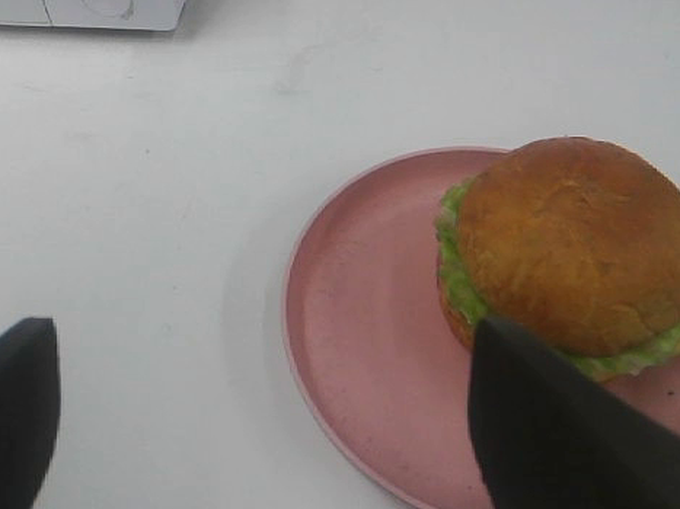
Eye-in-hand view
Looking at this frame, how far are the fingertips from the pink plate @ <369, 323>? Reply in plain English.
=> I estimate 26.9 centimetres.
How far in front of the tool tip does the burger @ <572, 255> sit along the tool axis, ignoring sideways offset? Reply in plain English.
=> Approximately 17.2 centimetres.
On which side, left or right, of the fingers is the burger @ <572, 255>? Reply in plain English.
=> That's right.
